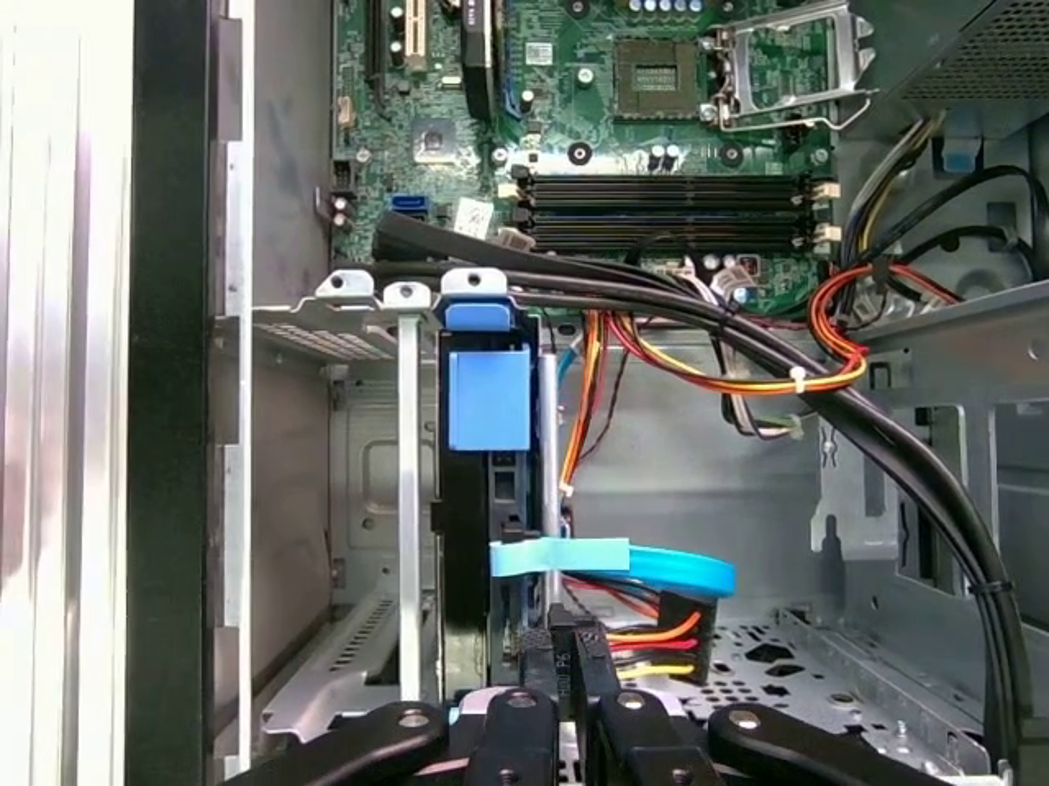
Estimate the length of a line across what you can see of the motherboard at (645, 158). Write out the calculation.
True size: about 24.4 cm
Edges: (333, 158), (831, 158)
Apparent size = 831 - 333 = 498 px
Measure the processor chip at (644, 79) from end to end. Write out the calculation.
True size: about 4.0 cm
Edges: (615, 79), (697, 79)
Apparent size = 697 - 615 = 82 px
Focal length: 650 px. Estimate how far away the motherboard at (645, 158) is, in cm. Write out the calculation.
Distance = focal length * true size / apparent size = 650 * 24.4 / 498 = 31.8 cm
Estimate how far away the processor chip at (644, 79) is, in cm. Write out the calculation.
Distance = focal length * true size / apparent size = 650 * 4.0 / 82 = 31.7 cm
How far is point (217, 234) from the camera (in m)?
0.16
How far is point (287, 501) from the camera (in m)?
0.25
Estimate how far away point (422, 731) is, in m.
0.10
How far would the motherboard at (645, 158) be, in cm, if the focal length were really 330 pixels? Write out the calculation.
Distance = focal length * true size / apparent size = 330 * 24.4 / 498 = 16.2 cm
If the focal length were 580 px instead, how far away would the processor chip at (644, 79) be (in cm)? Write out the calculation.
Distance = focal length * true size / apparent size = 580 * 4.0 / 82 = 28.3 cm
